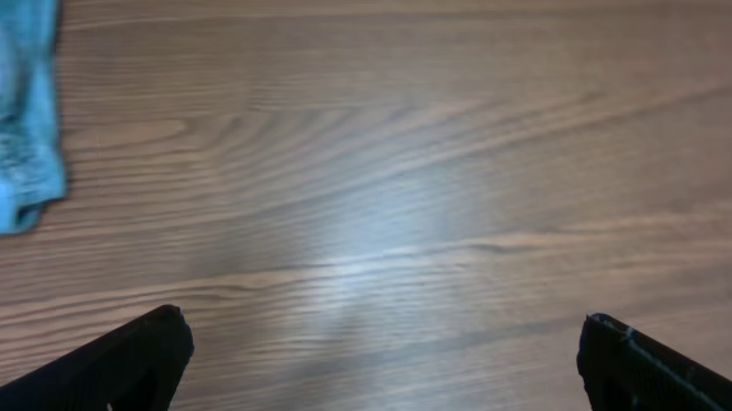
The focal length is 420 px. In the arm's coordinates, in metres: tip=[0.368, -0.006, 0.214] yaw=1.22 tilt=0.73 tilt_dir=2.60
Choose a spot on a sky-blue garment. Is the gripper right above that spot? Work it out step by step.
Sky-blue garment: pixel (18, 162)
Where the gripper would land: (330, 302)
Error right in the picture ≈ -0.199 m
Error up in the picture ≈ 0.082 m
Picture right, in the arm's axes = (cos(yaw), sin(yaw)) = (cos(1.22), sin(1.22)) = (0.344, 0.939)
Picture up, in the arm's axes = (-sin(yaw), cos(yaw)) = (-0.939, 0.344)
Move = error right × picture right + error up × picture up = -0.199 × (0.344, 0.939) + 0.082 × (-0.939, 0.344) = (-0.145, -0.159) m
Goal = tip + move = (0.368, -0.006) + (-0.145, -0.159) = (0.223, -0.165) m
Length of the move = √((-0.145)² + (-0.159)²) = 0.215 m
Lined up (within 0.02 m)? 0.215 ≥ 0.02, so no
